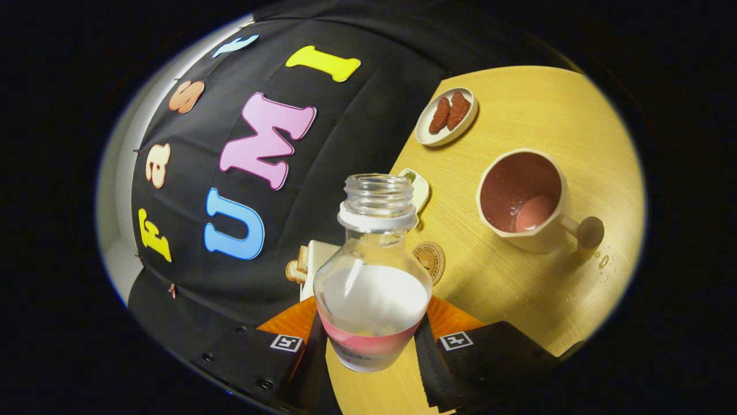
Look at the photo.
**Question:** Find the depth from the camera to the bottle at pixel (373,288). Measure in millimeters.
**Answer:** 77

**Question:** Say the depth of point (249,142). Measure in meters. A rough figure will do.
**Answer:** 0.52

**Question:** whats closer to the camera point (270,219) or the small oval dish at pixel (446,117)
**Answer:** small oval dish at pixel (446,117)

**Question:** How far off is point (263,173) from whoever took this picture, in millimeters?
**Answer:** 571

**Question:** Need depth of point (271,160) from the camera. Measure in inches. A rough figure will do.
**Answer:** 22

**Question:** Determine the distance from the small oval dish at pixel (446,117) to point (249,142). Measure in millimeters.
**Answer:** 638

